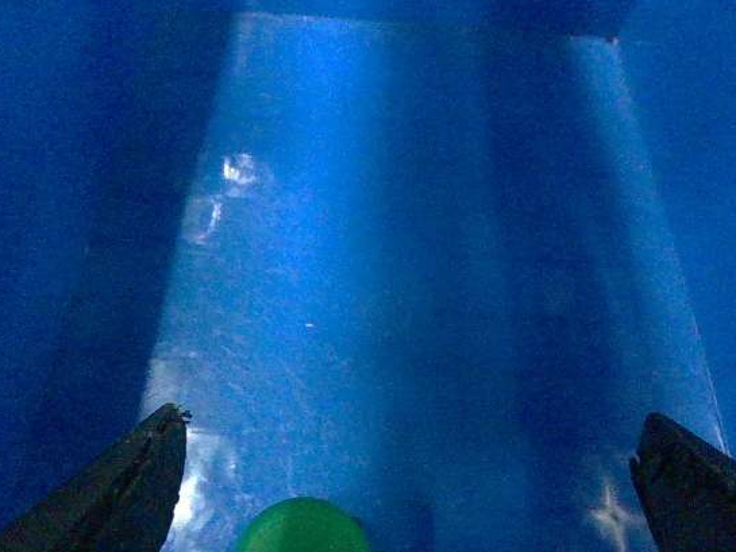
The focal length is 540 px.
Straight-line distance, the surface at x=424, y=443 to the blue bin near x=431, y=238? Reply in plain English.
A string stretched from the surface at x=424, y=443 to the blue bin near x=431, y=238 would measure 113 millimeters.

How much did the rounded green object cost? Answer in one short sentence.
The photo doesn't show its price, so I can't tell.

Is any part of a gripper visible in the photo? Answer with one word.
Yes

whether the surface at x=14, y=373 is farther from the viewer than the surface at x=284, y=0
No

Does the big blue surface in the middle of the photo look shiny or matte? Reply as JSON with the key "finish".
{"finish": "shiny"}

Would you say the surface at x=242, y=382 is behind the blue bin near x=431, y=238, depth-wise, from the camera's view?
No

